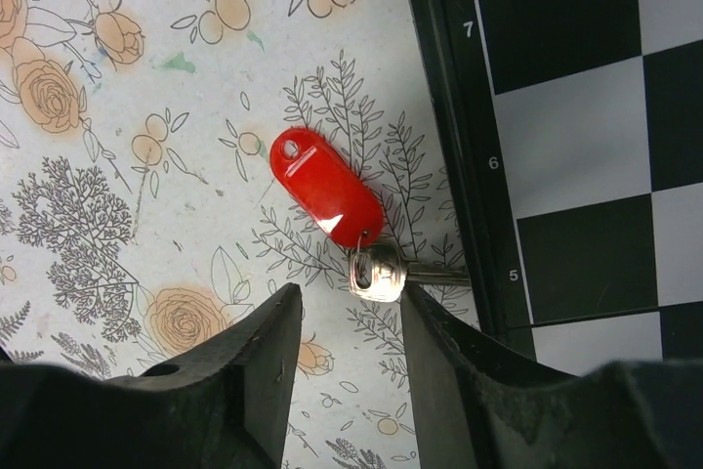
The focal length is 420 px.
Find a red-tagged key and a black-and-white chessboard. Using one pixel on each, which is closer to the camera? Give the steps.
Red-tagged key: at (312, 173), depth ≈ 14.6 cm
Black-and-white chessboard: at (626, 77), depth ≈ 10.5 cm
Comparison: 10.5 < 14.6
Answer: black-and-white chessboard
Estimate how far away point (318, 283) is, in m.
0.165
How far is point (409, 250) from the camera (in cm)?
15.4
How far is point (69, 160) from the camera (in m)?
0.167
